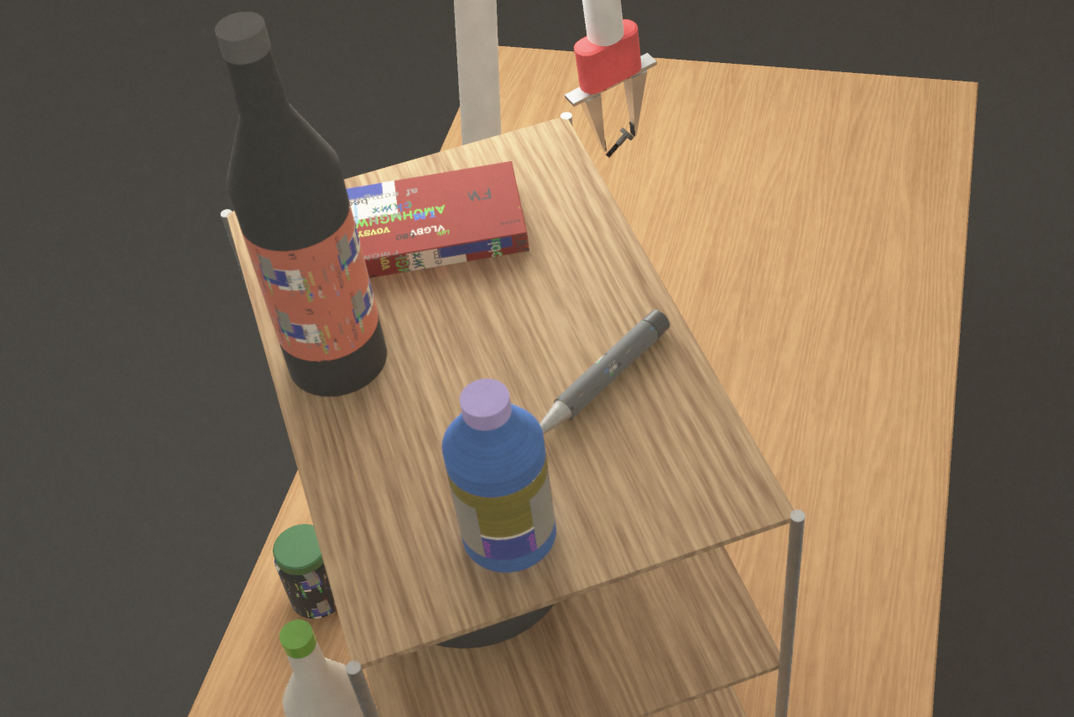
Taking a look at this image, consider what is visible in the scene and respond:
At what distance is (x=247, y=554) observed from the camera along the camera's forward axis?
264.3cm

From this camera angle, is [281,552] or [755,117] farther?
[755,117]

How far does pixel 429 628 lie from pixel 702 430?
0.240 meters

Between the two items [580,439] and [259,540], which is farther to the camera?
[259,540]

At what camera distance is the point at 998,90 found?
3347mm

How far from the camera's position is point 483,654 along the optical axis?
3.620 ft

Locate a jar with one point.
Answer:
(304, 572)

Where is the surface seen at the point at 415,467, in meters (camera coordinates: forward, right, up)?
(0.986, -0.086, -0.077)

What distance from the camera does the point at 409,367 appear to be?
1.050 meters

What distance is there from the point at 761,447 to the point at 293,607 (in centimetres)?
59.3

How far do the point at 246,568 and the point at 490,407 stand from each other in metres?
1.899

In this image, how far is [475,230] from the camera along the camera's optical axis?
1.113 m

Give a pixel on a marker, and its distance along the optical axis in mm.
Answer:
[606, 369], 1007 mm

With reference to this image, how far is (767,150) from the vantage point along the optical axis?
2.077 m

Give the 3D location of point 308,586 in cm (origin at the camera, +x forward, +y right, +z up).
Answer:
(154.9, -25.4, -25.3)

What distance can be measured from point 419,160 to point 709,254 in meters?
0.809

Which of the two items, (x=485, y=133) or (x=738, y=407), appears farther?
(x=738, y=407)

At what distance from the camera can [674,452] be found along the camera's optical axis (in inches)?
38.32

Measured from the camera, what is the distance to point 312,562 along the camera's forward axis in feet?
5.020
